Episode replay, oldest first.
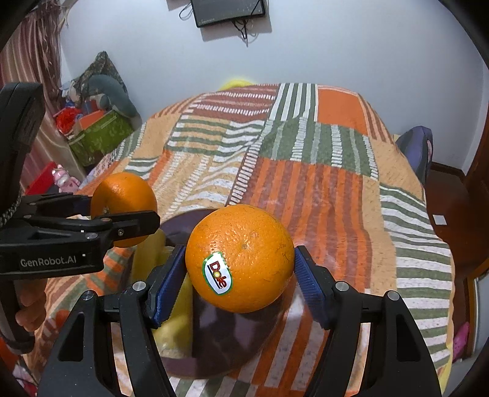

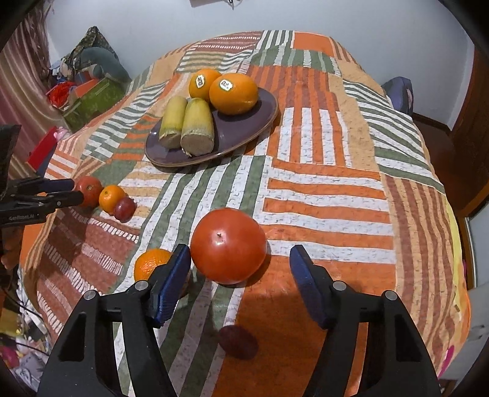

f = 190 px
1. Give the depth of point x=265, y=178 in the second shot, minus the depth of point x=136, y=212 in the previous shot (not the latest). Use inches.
2.1 inches
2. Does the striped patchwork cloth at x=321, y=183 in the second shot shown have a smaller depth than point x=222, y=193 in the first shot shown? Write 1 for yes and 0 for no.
1
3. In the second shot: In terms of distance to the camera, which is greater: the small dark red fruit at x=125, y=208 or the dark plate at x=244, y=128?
The dark plate
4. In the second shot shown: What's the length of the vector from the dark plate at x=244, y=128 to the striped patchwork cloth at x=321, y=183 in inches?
4.5 inches
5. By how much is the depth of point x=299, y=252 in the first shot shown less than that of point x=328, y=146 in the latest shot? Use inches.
3.1 inches
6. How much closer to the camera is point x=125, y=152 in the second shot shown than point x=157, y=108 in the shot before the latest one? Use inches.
38.8 inches
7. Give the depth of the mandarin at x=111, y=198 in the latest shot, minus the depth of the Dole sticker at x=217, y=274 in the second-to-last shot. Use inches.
3.5 inches
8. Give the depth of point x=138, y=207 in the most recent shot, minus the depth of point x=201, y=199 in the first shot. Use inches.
-3.0 inches
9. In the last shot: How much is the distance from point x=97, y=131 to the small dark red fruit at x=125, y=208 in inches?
11.9 inches
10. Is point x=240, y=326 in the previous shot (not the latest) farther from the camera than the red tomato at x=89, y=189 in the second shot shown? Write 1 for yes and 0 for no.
0
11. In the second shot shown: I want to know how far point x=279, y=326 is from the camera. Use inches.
4.0 inches
